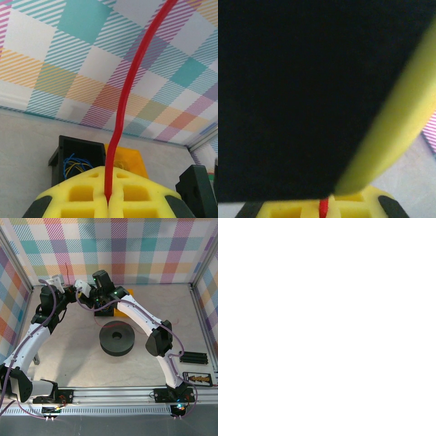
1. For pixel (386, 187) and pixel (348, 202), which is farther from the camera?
pixel (386, 187)
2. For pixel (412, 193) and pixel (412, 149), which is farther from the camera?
pixel (412, 149)
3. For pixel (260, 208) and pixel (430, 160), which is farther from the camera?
pixel (430, 160)
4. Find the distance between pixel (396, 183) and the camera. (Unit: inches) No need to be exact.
15 in
